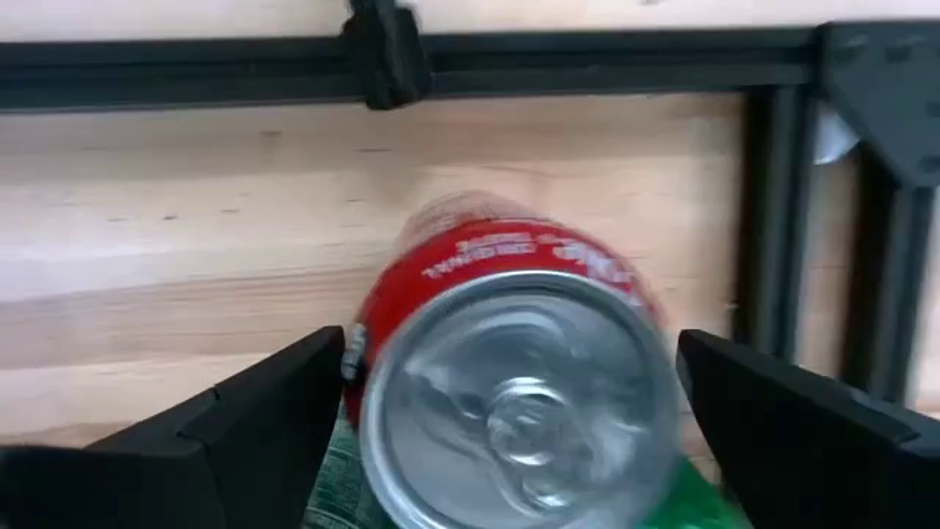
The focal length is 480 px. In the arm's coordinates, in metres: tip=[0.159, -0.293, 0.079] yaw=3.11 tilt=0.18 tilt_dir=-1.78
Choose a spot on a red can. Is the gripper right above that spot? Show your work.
Red can: pixel (505, 373)
Where the gripper would land: (525, 345)
Error right in the picture ~ -0.006 m
Error up in the picture ~ 0.002 m
Picture right, in the arm's axes = (cos(yaw), sin(yaw)) = (cos(3.11), sin(3.11)) = (-1.000, 0.032)
Picture up, in the arm's axes = (-sin(yaw), cos(yaw)) = (-0.032, -1.000)
Move = error right * picture right + error up * picture up = -0.006 * (-1.000, 0.032) + 0.002 * (-0.032, -1.000) = (0.006, -0.002) m
Goal = tip + move = (0.159, -0.293) + (0.006, -0.002) = (0.165, -0.295) m
Length of the move = sqrt(0.006**2 + (-0.002)**2) = 0.006 m
Lined up (within 0.02 m)? 0.006 < 0.02, so yes
